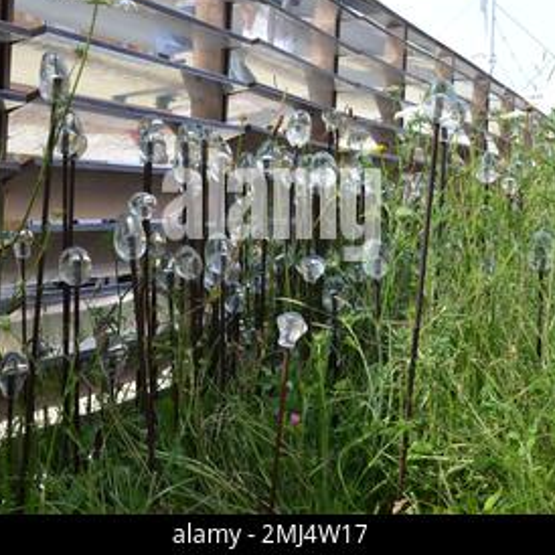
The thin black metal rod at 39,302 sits 6 feet from the camera.
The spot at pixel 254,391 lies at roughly 7 feet from the camera.
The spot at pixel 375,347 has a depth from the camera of 7 feet.
